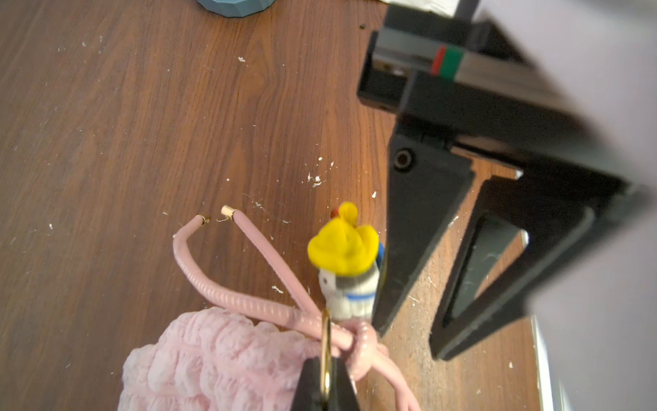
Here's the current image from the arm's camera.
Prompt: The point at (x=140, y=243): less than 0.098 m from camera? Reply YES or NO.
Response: NO.

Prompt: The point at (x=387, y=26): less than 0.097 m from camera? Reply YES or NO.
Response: YES.

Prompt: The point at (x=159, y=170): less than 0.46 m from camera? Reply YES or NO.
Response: YES.

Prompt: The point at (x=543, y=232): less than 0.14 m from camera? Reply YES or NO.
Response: YES.

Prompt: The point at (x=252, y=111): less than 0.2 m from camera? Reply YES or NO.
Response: NO.

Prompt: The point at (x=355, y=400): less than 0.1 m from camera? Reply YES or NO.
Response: YES.

